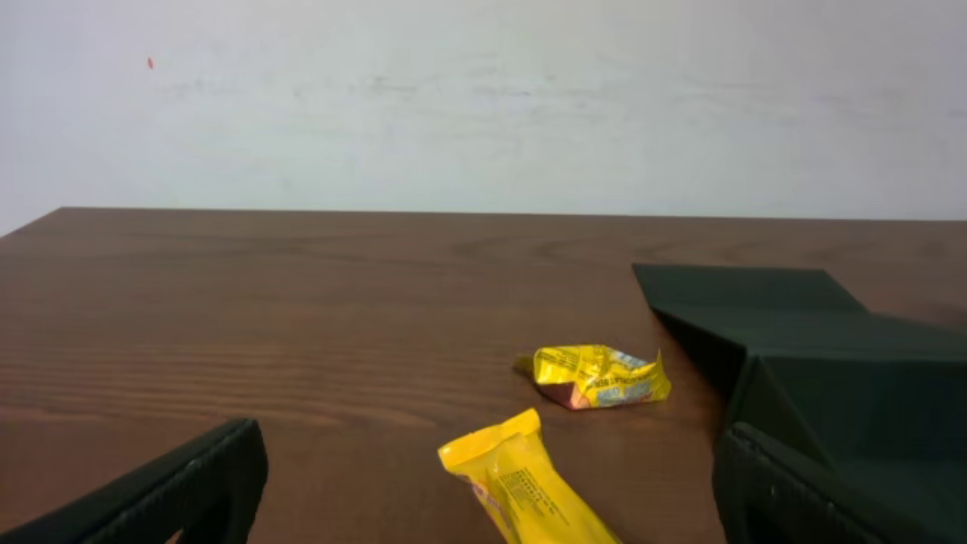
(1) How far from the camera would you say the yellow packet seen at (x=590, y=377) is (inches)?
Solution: 13.0in
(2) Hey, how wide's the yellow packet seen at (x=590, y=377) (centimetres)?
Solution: 4.3cm
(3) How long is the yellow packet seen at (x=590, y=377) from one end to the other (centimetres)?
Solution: 8.9cm
